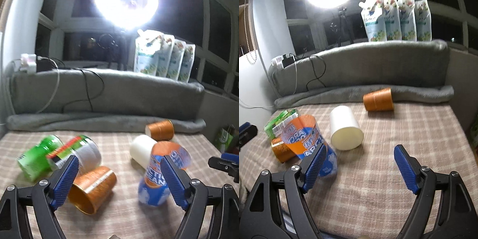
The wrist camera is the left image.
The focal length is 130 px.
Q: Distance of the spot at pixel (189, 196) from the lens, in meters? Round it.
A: 0.06m.
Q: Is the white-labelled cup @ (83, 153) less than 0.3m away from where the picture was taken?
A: Yes.
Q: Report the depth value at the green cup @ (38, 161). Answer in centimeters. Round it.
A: 21cm.
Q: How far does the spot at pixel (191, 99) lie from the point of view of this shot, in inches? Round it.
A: 19in.
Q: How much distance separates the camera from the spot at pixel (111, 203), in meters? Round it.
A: 0.20m.
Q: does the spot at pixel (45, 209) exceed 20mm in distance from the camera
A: Yes.
